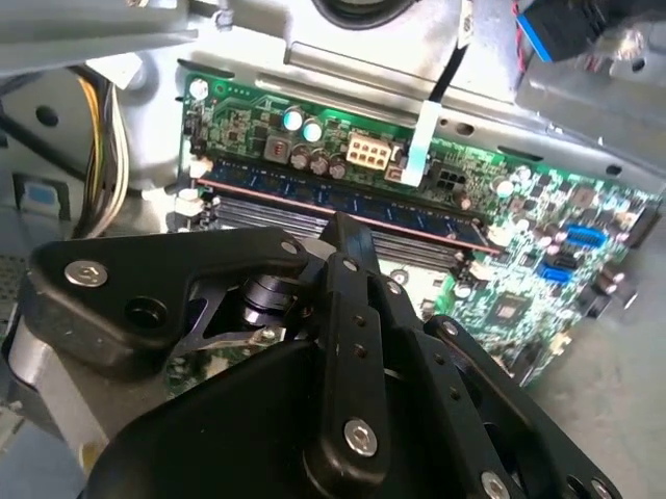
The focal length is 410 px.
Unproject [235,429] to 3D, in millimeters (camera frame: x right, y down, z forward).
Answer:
(-15, 28, 62)

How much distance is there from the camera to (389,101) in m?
0.194

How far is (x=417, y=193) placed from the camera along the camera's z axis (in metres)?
0.205

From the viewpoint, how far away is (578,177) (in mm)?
205

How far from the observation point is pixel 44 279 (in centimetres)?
6.4

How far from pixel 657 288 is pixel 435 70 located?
15.9cm

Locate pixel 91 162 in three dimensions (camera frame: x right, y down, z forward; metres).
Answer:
(-0.116, -0.041, 0.195)

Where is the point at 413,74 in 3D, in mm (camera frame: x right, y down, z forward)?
(39, -83, 194)

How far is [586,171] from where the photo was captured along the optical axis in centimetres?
21.3

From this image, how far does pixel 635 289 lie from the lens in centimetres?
22.0

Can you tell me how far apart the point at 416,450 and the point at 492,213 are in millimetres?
165

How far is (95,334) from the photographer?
62 millimetres

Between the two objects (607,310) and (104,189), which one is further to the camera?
(607,310)

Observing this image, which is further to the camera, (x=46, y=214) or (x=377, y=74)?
(x=46, y=214)

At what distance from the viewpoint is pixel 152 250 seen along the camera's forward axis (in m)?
0.083

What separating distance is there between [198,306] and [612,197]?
210 millimetres

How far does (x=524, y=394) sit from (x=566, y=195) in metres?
0.147

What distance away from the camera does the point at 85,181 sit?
197 mm

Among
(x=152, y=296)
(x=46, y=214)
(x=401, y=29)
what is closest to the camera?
(x=152, y=296)

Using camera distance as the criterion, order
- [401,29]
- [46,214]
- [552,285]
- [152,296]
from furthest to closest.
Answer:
1. [552,285]
2. [46,214]
3. [401,29]
4. [152,296]

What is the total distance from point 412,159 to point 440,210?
37mm
